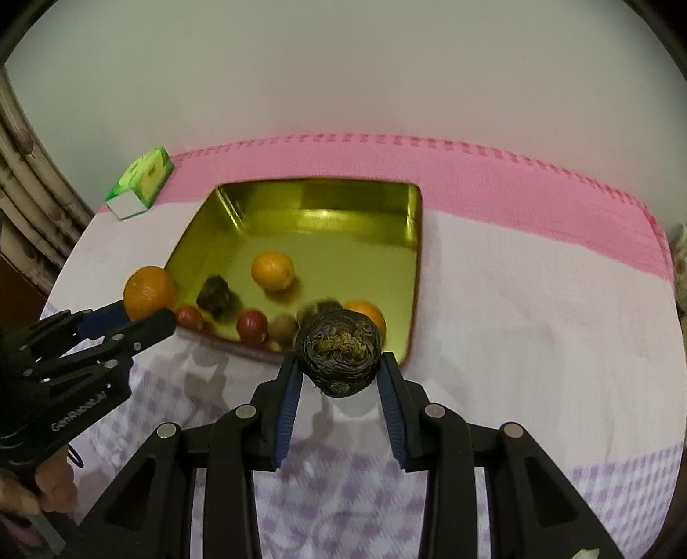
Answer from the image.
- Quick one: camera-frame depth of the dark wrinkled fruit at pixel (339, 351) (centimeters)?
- 11 centimeters, roughly.
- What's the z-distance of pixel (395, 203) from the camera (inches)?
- Approximately 11 inches.
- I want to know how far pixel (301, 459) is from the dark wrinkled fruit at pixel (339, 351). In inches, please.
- Roughly 5 inches.
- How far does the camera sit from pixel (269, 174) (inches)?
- Looks like 14 inches.
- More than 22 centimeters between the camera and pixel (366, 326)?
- No.
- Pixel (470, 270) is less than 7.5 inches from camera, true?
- No.
